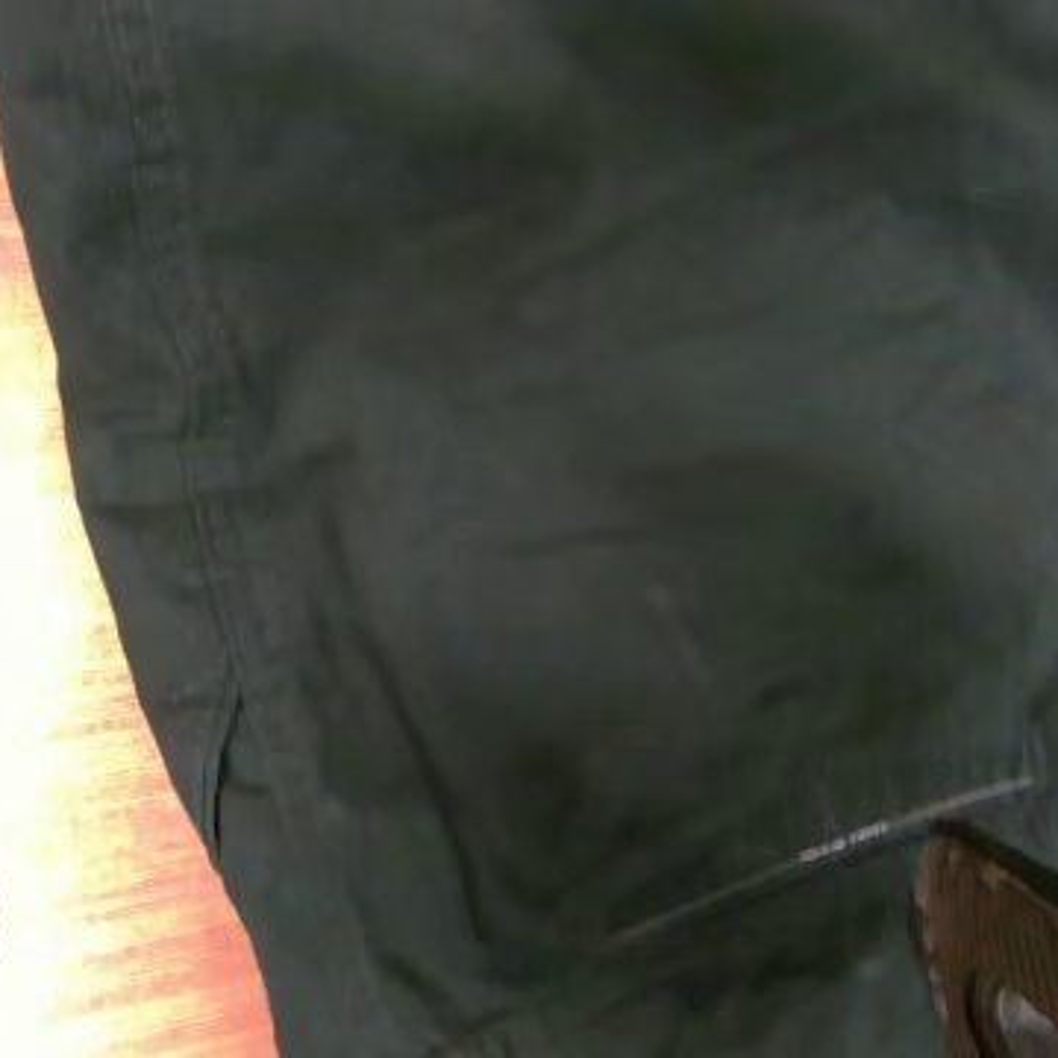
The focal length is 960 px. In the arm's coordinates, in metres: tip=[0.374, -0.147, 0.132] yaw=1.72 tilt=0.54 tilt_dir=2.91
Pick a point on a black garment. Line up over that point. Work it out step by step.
Black garment: pixel (730, 377)
Going straight down, the gripper lands at: (331, 695)
Gap right in the image ≈ 0.103 m
Gap up in the image ≈ 0.083 m
Image right, in the arm's axes = (cos(yaw), sin(yaw)) = (cos(1.72), sin(1.72)) = (-0.149, 0.989)
Image up, in the arm's axes = (-sin(yaw), cos(yaw)) = (-0.989, -0.149)
Move = gap right × image right + gap up × image up = 0.103 × (-0.149, 0.989) + 0.083 × (-0.989, -0.149) = (-0.097, 0.089) m
New position = tip + move = (0.374, -0.147) + (-0.097, 0.089) = (0.277, -0.058) m
Length of the move = √((-0.097)² + 0.089²) = 0.132 m
Lined up already (within 0.02 m)? 0.132 ≥ 0.02, so no
